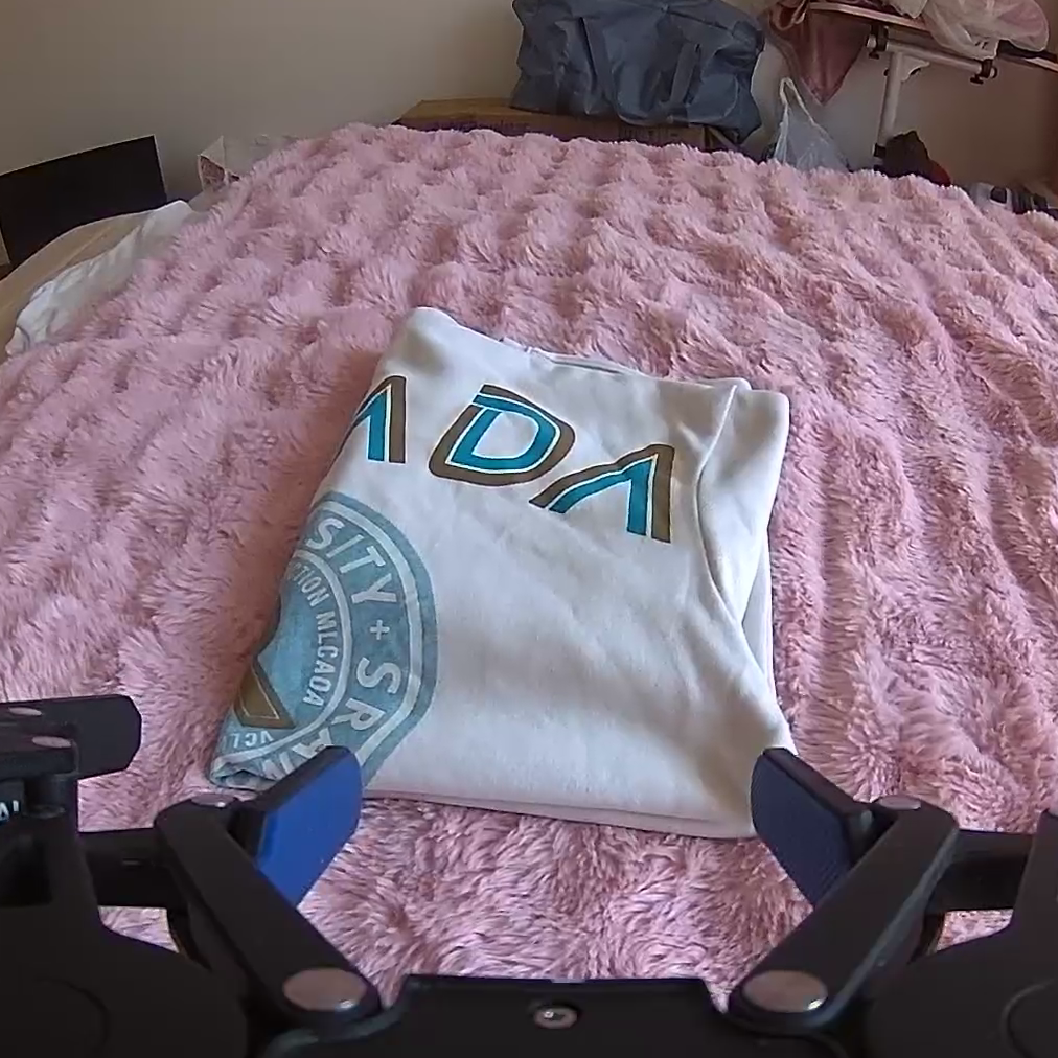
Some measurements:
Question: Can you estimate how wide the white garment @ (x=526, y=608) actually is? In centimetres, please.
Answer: 22.3

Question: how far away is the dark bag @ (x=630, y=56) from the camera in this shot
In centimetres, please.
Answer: 131.6

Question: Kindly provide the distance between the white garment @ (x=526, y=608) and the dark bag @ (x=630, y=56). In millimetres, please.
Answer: 1474

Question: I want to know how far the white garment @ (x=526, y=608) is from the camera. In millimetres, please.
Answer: 330

